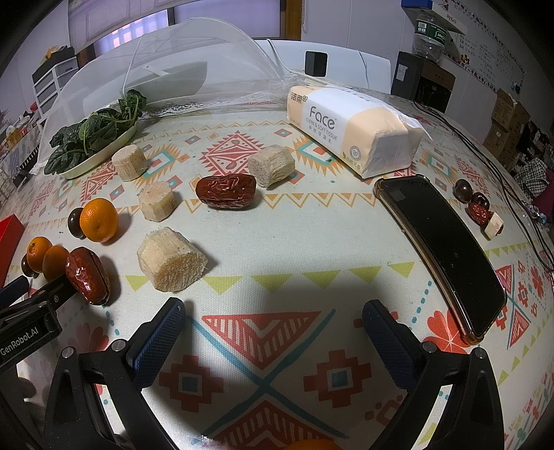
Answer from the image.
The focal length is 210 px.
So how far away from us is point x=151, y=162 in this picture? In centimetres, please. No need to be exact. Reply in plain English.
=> Point x=151, y=162 appears at a camera distance of 21 centimetres.
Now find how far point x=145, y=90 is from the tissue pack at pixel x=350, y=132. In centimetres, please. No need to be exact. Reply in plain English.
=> Point x=145, y=90 lies at a distance from the tissue pack at pixel x=350, y=132 of about 32 centimetres.
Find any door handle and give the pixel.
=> I can't find the door handle in this picture.
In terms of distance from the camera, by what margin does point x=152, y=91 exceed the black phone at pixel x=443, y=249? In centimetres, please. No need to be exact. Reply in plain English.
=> Point x=152, y=91 sits deeper in the scene than the black phone at pixel x=443, y=249, by 12 centimetres.
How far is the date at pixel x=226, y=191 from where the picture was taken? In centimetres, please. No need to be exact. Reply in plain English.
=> In this image, the depth of the date at pixel x=226, y=191 is roughly 14 centimetres.
